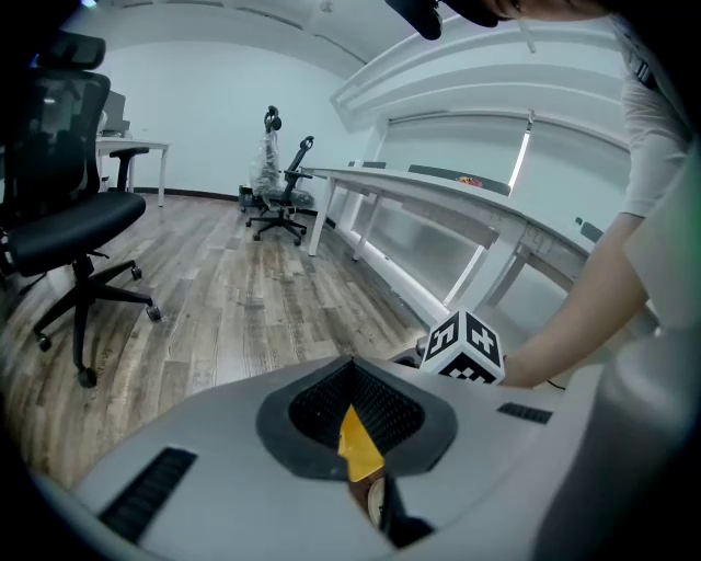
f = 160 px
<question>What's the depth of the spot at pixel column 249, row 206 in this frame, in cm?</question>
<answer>209 centimeters</answer>
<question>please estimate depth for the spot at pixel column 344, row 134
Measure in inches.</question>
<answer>89 inches</answer>
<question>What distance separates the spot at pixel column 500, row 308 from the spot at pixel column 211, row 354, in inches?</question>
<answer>64 inches</answer>
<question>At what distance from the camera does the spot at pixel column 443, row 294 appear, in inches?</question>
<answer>50 inches</answer>
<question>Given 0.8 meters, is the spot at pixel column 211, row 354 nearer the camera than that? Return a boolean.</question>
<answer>true</answer>
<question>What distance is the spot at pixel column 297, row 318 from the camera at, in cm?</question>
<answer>79 centimeters</answer>
